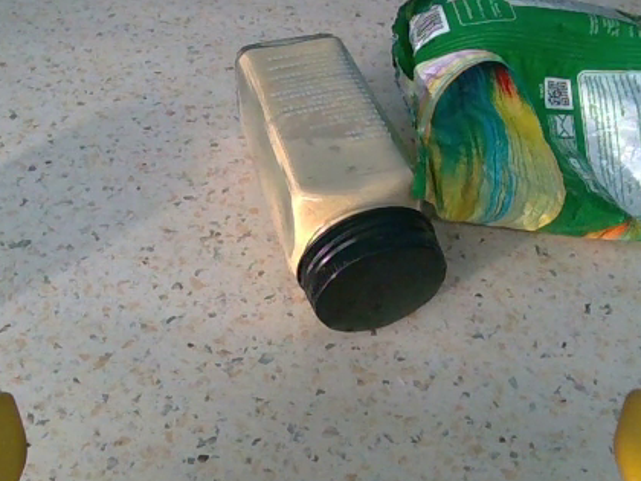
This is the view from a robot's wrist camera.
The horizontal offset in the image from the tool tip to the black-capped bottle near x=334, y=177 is 6mm to the right.
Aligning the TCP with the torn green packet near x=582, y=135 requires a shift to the right.
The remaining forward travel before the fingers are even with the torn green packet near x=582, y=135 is 140mm.
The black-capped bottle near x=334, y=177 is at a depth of 175mm.
